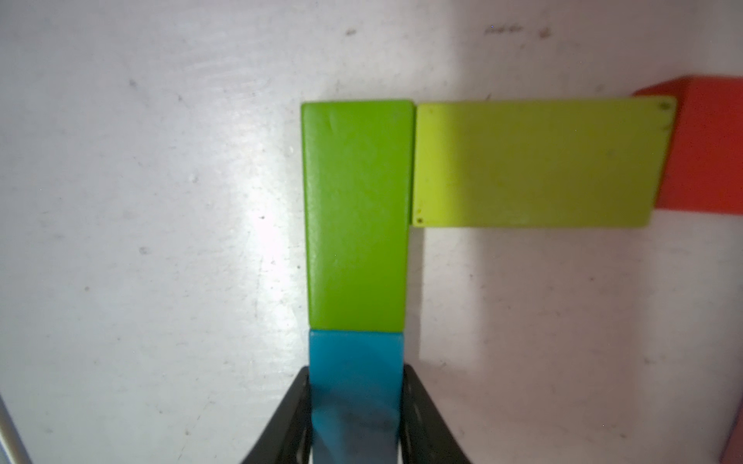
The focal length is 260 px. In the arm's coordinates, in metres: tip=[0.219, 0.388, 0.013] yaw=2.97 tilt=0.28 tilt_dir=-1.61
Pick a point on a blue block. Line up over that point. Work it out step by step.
Blue block: at (356, 350)
Going straight down, the gripper lands at: (362, 379)
Gap right in the image: about -0.001 m
Gap up in the image: about 0.019 m
Image right, in the arm's axes = (cos(yaw), sin(yaw)) = (cos(2.97), sin(2.97)) = (-0.985, 0.171)
Image up, in the arm's axes = (-sin(yaw), cos(yaw)) = (-0.171, -0.985)
Move = gap right * image right + gap up * image up = -0.001 * (-0.985, 0.171) + 0.019 * (-0.171, -0.985) = (-0.002, -0.019) m
Goal = tip + move = (0.219, 0.388) + (-0.002, -0.019) = (0.217, 0.369) m
Distance to move = sqrt((-0.002)^2 + (-0.019)^2) = 0.019 m
Already lined up (within 0.02 m)? 0.019 < 0.02, so yes
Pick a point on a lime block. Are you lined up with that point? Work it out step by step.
Lime block: at (534, 161)
Going straight down, the gripper lands at: (362, 379)
Gap right in the image: about 0.044 m
Gap up in the image: about 0.072 m
Image right, in the arm's axes = (cos(yaw), sin(yaw)) = (cos(2.97), sin(2.97)) = (-0.985, 0.171)
Image up, in the arm's axes = (-sin(yaw), cos(yaw)) = (-0.171, -0.985)
Move = gap right * image right + gap up * image up = 0.044 * (-0.985, 0.171) + 0.072 * (-0.171, -0.985) = (-0.056, -0.063) m
Goal = tip + move = (0.219, 0.388) + (-0.056, -0.063) = (0.163, 0.325) m
Distance to move = sqrt((-0.056)^2 + (-0.063)^2) = 0.084 m
Lined up (within 0.02 m)? 0.084 >= 0.02, so no
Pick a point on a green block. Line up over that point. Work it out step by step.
Green block: at (358, 213)
Going straight down, the gripper lands at: (362, 379)
Gap right in the image: about -0.001 m
Gap up in the image: about 0.059 m
Image right, in the arm's axes = (cos(yaw), sin(yaw)) = (cos(2.97), sin(2.97)) = (-0.985, 0.171)
Image up, in the arm's axes = (-sin(yaw), cos(yaw)) = (-0.171, -0.985)
Move = gap right * image right + gap up * image up = -0.001 * (-0.985, 0.171) + 0.059 * (-0.171, -0.985) = (-0.009, -0.058) m
Goal = tip + move = (0.219, 0.388) + (-0.009, -0.058) = (0.210, 0.330) m
Distance to move = sqrt((-0.009)^2 + (-0.058)^2) = 0.059 m
Already lined up (within 0.02 m)? 0.059 >= 0.02, so no
